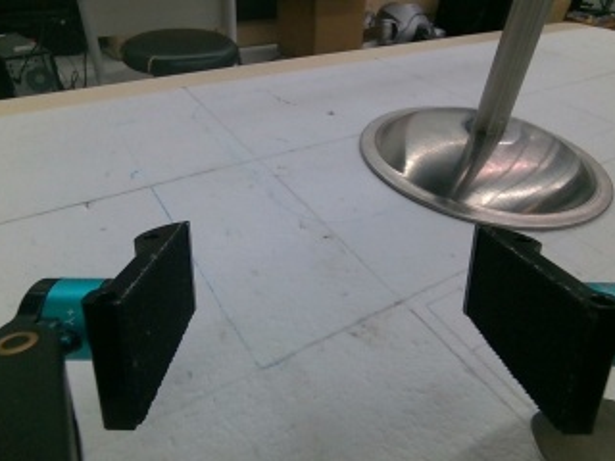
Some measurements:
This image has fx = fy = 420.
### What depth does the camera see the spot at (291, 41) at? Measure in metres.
2.274 metres

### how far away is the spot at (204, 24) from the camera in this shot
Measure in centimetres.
175.5 centimetres

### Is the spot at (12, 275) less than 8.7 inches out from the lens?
yep

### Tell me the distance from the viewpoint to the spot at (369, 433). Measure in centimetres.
12.7 centimetres

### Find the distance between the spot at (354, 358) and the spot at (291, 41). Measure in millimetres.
2388 millimetres

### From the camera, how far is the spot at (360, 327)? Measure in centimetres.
15.8 centimetres

